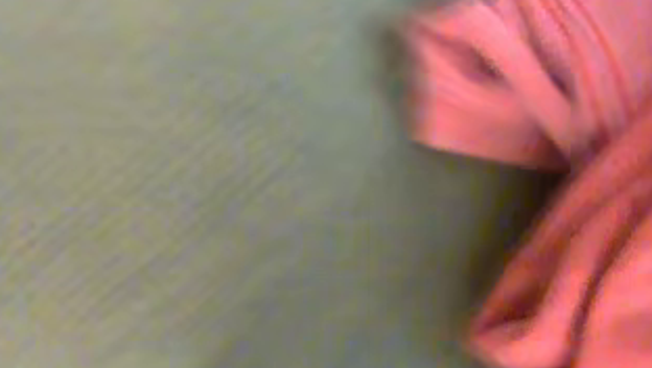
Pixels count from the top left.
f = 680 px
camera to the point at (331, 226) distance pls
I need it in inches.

7.4 in.

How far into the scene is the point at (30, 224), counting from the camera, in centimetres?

17.0 cm.

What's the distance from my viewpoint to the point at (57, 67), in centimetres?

17.2 cm.

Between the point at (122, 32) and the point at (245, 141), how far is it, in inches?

1.7 in.

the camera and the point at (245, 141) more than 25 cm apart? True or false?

False.

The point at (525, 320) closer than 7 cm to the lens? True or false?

False.

